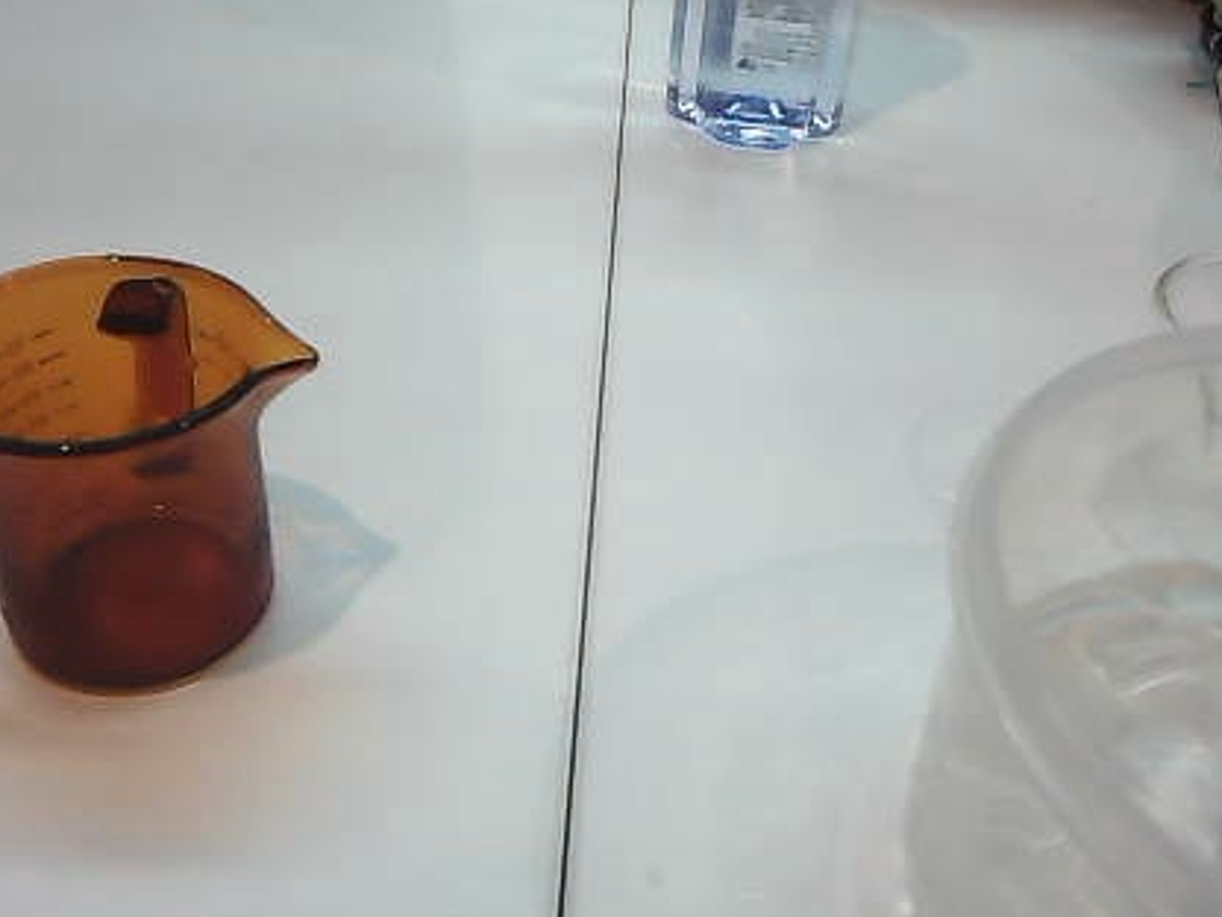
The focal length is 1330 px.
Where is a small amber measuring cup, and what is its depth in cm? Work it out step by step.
Location: (98, 389)
Opposite edges: (42, 266), (240, 637)
Size in the image = sqrt((240 - 42)^2 + (637 - 266)^2) = 421 px
True size ≈ 7.7 cm
Distance = focal length * true size / size in the image = 1330 * 7.7 / 421 = 24.3 cm
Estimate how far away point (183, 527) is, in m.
0.233
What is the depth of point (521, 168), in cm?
42.3
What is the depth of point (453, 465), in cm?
30.8
